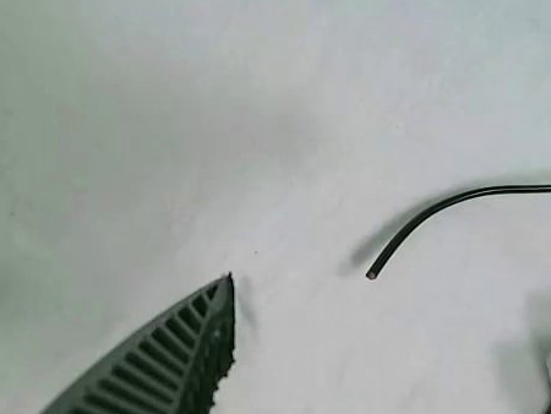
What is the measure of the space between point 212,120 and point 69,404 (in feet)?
0.430

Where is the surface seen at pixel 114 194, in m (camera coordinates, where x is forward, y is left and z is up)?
(0.183, 0.053, 0.004)

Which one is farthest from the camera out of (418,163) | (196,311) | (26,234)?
(418,163)

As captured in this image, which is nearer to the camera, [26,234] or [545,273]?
[26,234]

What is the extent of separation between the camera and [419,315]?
8.27 inches

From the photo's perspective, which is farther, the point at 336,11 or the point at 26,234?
the point at 336,11

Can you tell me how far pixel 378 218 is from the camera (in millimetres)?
215

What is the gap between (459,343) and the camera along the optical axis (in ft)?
0.699

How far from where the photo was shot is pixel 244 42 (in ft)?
0.700

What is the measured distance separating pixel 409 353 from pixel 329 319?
34 mm

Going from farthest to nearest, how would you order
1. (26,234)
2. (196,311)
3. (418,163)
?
(418,163) → (26,234) → (196,311)

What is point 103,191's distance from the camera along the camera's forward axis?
0.595ft

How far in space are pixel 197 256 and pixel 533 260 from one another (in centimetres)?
14.4

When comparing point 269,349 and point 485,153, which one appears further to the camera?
point 485,153

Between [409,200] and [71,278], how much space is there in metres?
0.130

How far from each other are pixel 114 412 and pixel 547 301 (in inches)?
7.94

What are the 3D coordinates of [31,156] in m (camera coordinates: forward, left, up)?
(0.176, 0.078, 0.016)

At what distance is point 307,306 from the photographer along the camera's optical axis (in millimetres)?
196

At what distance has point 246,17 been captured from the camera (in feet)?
0.711

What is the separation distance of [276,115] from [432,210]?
0.236ft

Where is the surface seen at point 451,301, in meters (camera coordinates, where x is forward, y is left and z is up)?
(0.216, -0.068, -0.037)

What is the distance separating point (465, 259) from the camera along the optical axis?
22.4 centimetres

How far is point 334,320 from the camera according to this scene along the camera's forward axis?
7.80 inches
